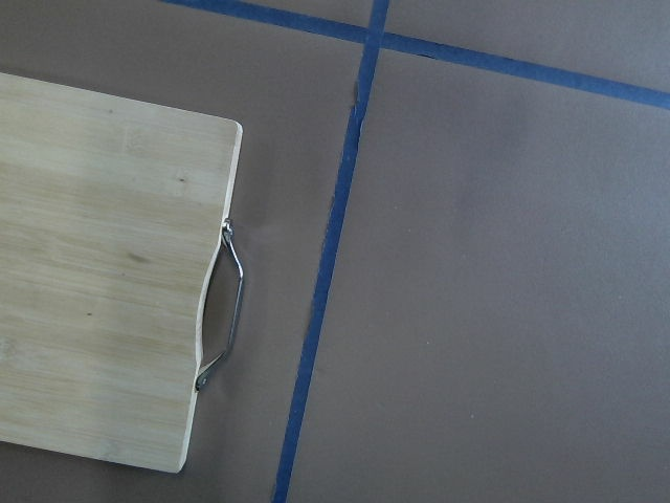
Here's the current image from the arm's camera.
### does the metal handle seen at 237,307 exceed 23 inches in distance from the camera
(yes/no)
No

### Camera-to-surface at 421,268 range in inches? Number only.
13.2

### Determine the distance from the surface at 38,367 to the metal handle seen at 237,307. I need it in inches. Number only.
5.5

### So how far away from us is the surface at 182,147 in this picture in inches? Number only.
12.2

### Depth estimate for the surface at 556,421, please. I need it in inches. Number only.
13.6

